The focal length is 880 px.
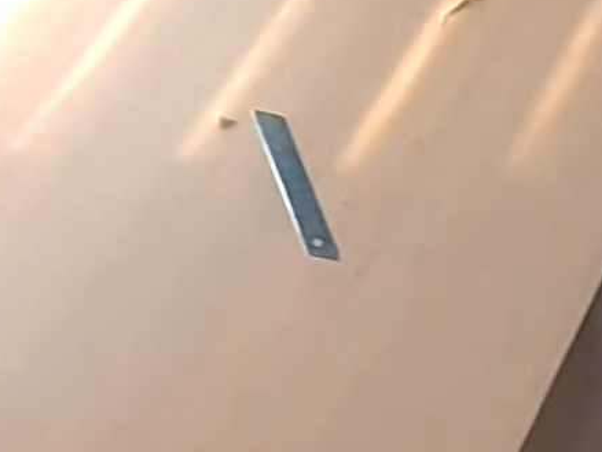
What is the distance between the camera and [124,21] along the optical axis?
0.539m

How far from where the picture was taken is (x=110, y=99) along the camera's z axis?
1.710 ft

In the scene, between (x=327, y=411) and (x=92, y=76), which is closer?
(x=327, y=411)

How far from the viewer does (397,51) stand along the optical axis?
1.804ft

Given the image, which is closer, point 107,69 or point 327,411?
point 327,411

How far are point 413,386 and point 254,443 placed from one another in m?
0.090

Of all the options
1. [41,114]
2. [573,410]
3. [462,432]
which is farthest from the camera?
[573,410]

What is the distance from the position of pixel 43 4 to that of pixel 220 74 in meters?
0.113

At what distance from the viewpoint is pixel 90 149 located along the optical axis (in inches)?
20.06

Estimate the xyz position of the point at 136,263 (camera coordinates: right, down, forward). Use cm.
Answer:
(-9.2, 2.1, 49.1)

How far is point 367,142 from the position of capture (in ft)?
1.726

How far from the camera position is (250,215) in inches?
19.80

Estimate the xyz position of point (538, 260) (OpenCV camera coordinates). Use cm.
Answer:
(13.5, 2.0, 49.9)

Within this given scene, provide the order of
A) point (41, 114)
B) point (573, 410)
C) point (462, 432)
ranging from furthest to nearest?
point (573, 410)
point (41, 114)
point (462, 432)

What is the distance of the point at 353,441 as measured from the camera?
18.26 inches

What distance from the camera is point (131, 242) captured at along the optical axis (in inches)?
19.43

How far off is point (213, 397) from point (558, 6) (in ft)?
1.087

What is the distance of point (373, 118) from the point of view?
533 millimetres

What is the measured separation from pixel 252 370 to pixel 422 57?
8.75 inches

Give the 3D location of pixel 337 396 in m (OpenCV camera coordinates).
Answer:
(0.020, 0.092, 0.471)

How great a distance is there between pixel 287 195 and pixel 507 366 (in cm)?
15.6

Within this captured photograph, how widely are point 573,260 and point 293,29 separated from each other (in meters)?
0.219

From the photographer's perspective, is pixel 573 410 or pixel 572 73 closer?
pixel 572 73
